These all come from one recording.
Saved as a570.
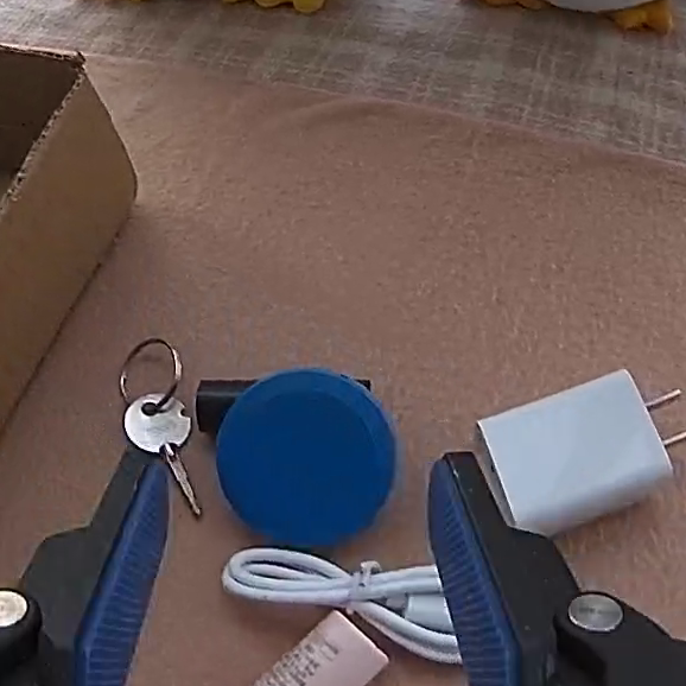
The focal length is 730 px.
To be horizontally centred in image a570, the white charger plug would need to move left.
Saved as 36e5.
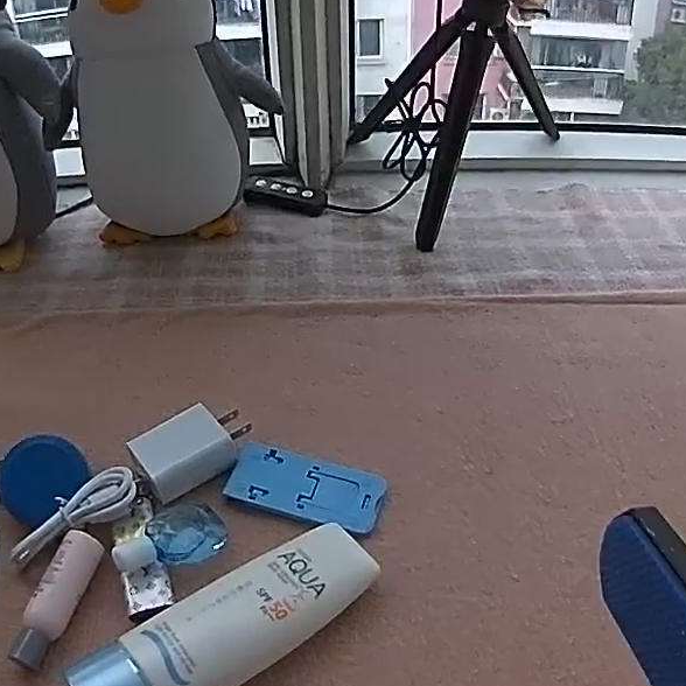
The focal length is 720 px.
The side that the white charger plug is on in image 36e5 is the left.
